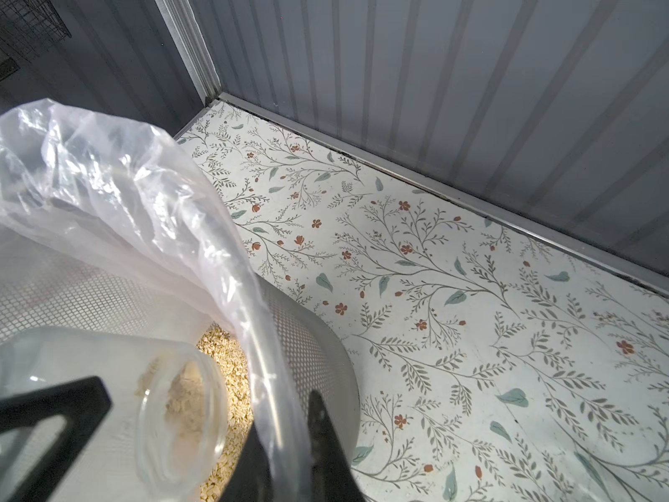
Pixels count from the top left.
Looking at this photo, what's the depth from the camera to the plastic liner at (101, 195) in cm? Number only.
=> 12.0
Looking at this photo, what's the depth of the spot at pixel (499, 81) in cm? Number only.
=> 34.8
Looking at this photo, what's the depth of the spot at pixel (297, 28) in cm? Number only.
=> 43.3
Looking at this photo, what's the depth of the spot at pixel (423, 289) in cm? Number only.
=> 42.3
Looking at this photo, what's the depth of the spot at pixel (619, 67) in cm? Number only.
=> 29.2
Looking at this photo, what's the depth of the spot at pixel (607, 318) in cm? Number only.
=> 39.9
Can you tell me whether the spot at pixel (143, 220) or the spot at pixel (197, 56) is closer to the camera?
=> spot at pixel (143, 220)
